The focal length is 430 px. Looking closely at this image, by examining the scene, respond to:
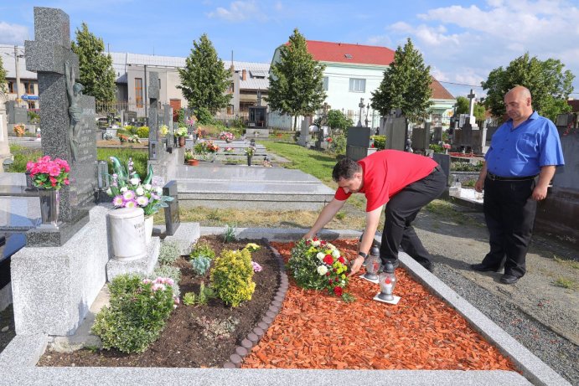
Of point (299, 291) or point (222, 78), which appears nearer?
point (299, 291)

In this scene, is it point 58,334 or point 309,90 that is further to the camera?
point 309,90

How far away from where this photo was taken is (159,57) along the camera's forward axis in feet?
184

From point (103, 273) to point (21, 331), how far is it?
78cm

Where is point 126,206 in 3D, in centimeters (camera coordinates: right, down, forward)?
(-140, 11, 366)

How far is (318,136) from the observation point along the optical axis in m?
22.5

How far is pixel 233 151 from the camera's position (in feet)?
49.8

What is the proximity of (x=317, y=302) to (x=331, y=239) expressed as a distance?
1820 millimetres

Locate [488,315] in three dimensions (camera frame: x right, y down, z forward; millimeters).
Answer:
(1733, 1063, 3721)

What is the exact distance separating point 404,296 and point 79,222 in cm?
267

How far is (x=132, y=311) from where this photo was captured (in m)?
2.53

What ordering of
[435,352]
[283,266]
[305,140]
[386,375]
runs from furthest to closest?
[305,140]
[283,266]
[435,352]
[386,375]

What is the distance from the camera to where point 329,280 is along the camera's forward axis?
11.7ft

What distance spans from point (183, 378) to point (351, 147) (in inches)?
535

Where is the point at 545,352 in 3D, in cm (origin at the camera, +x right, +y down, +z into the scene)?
(189, 118, 315)

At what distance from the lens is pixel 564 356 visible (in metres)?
3.11

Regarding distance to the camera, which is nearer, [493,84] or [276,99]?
[276,99]

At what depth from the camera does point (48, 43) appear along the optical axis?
2.99 m

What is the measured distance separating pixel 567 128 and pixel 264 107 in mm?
34098

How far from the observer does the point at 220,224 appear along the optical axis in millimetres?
6148

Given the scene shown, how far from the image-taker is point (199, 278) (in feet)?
12.3

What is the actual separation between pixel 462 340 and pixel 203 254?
2.28 metres

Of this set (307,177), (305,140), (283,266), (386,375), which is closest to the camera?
(386,375)
